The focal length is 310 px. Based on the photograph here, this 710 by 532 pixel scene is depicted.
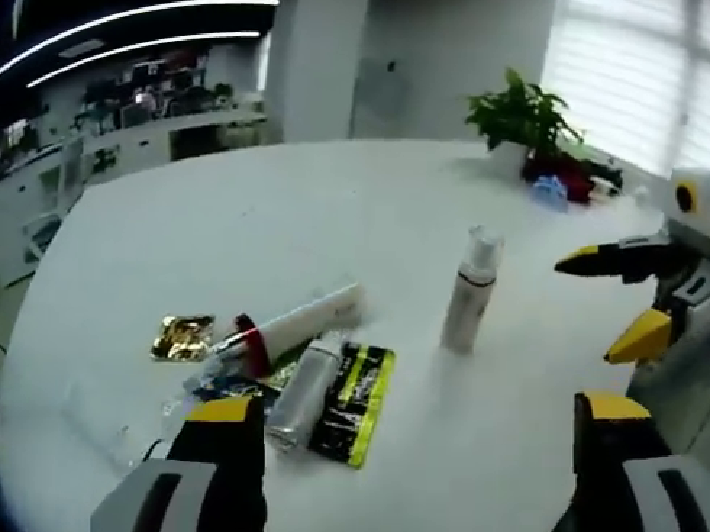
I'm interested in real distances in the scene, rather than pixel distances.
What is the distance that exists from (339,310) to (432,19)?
10.619ft

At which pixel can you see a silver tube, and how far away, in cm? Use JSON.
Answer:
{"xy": [302, 393], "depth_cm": 19.6}

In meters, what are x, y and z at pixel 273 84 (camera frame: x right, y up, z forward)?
(-0.844, 1.683, 2.476)

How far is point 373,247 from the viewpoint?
443 mm

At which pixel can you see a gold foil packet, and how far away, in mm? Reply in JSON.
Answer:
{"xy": [183, 337], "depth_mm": 272}

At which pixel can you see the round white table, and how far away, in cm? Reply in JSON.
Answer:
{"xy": [394, 229], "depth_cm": 49.9}

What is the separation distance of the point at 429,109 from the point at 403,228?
2.666 m

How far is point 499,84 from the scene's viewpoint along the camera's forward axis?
2023mm

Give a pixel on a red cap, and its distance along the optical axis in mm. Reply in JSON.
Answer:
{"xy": [252, 344], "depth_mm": 235}

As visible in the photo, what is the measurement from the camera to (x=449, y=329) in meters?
0.274

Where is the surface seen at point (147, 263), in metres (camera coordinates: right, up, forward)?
(-0.311, 0.005, 0.378)

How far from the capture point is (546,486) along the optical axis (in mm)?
151

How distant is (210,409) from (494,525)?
0.623 ft

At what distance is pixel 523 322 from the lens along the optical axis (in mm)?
314

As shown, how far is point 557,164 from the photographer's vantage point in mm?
824

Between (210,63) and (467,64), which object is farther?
(210,63)

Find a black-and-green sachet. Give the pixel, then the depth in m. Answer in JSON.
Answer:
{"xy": [355, 403], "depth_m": 0.225}

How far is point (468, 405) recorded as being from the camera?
0.225 metres

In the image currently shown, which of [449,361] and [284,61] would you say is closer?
[449,361]

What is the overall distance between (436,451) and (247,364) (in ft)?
0.538

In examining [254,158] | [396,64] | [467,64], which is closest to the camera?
[254,158]

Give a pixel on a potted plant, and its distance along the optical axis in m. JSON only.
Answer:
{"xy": [532, 121], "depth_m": 0.804}

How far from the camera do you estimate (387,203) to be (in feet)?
1.952
